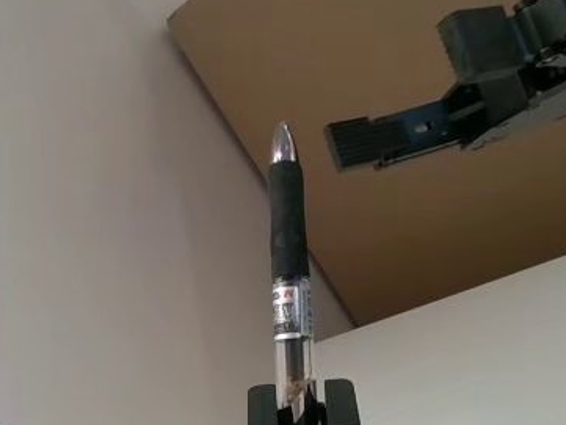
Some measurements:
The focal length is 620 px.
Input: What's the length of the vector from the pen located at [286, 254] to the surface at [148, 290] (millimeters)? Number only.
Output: 539
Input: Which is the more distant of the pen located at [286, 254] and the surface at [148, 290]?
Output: surface at [148, 290]
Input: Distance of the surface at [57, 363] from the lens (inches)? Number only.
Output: 22.9
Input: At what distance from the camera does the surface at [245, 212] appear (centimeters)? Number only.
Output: 88.3
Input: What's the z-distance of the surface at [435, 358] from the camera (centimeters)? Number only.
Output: 72.4
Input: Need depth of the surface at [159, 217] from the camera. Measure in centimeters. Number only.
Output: 74.6
